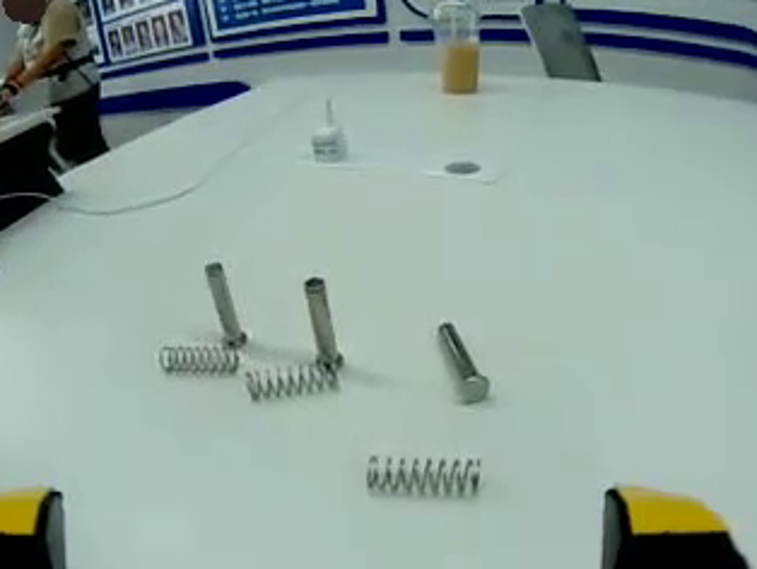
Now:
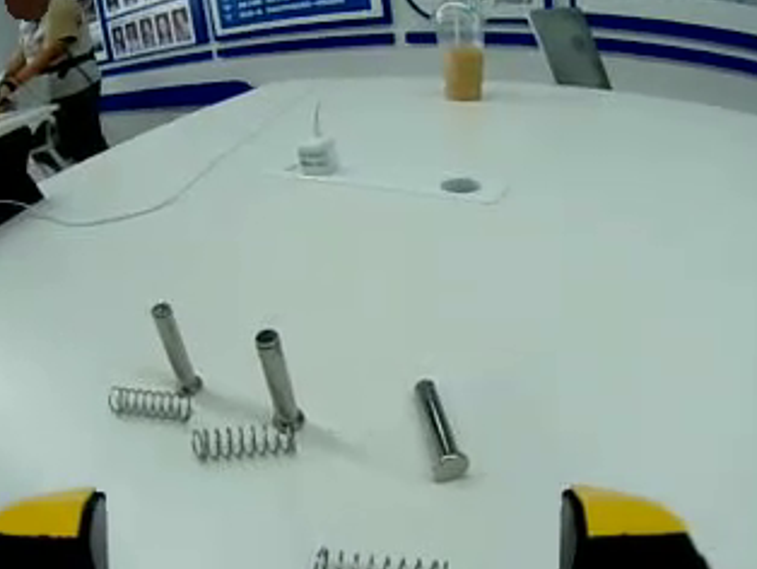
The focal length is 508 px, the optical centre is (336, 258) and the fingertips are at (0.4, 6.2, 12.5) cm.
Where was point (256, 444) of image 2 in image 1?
[304, 382]
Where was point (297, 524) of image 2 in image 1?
[342, 447]
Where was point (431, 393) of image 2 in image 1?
[451, 334]
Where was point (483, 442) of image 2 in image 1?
[500, 371]
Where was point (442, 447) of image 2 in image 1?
[465, 375]
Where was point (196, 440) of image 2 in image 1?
[249, 380]
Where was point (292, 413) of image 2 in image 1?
[334, 355]
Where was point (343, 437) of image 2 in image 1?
[379, 373]
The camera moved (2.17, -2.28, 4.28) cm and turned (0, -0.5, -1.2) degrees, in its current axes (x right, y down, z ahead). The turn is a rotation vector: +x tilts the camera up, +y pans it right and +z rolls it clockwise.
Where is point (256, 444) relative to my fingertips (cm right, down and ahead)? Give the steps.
In image 1: (304, 382)
Lens distortion: too large to triangulate
Depth ≈ 23.9 cm
Right of the camera ≈ -4.0 cm
Down from the camera ≈ 9.3 cm
Offset = (right, down, depth) − fingertips = (-4.0, 9.3, 23.9) − (0.4, 6.2, 12.5) = (-4.4, 3.1, 11.4) cm
Between the fingers? no
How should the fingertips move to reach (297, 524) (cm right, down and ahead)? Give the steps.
In image 1: (342, 447)
Lens distortion: too large to triangulate
Depth ≈ 20.0 cm
Right of the camera ≈ -1.7 cm
Down from the camera ≈ 11.6 cm
Offset = (right, down, depth) − fingertips = (-1.7, 11.6, 20.0) − (0.4, 6.2, 12.5) = (-2.1, 5.4, 7.5) cm
Between the fingers? no
